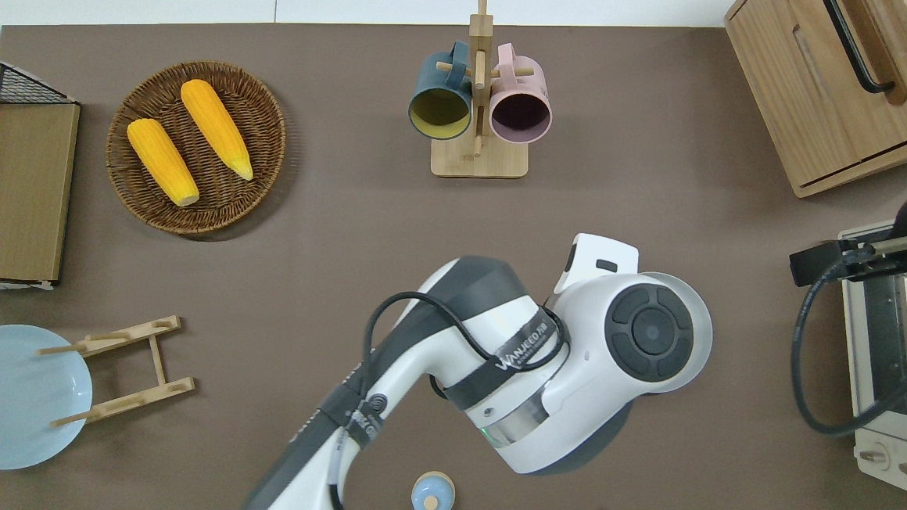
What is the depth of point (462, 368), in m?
0.392
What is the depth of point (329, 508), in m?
0.333
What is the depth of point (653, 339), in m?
0.370
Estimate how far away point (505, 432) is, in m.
0.392
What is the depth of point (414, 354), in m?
0.382
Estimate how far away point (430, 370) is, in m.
0.409
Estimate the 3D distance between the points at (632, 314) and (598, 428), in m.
0.092
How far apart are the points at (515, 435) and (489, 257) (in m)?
0.132
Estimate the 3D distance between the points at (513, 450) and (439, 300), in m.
0.122
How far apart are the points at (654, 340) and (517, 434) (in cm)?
11.9
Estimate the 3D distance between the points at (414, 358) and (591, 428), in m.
0.136
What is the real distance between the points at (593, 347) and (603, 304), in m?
0.030
